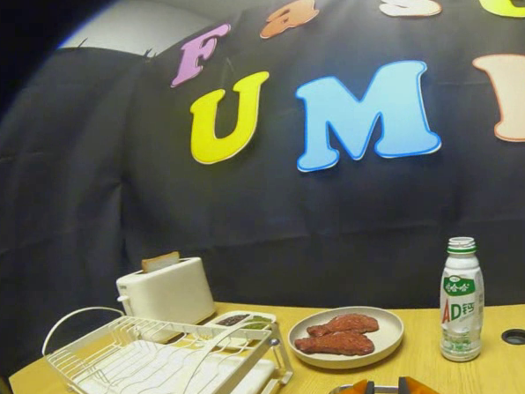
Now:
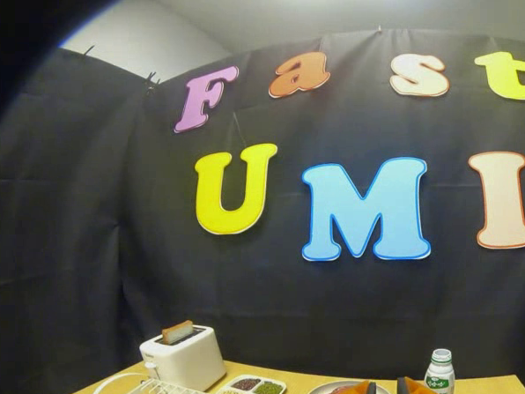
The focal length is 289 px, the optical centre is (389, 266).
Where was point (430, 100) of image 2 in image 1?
[424, 19]
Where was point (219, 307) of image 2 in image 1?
[212, 239]
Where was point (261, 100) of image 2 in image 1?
[253, 44]
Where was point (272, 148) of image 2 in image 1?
[264, 75]
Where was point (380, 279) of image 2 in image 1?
[386, 183]
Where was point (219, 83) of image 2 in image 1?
[212, 39]
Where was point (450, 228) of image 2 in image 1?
[462, 124]
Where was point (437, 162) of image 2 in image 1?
[438, 64]
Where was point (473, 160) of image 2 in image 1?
[478, 62]
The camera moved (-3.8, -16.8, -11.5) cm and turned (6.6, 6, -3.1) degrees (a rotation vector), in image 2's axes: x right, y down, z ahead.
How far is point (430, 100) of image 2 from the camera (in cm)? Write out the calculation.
Same point in image 1: (424, 19)
Lens distortion: too large to triangulate
Estimated depth ≈ 68.0 cm
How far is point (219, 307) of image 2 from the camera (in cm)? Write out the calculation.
Same point in image 1: (212, 239)
Lens distortion: too large to triangulate
Estimated depth ≈ 74.8 cm
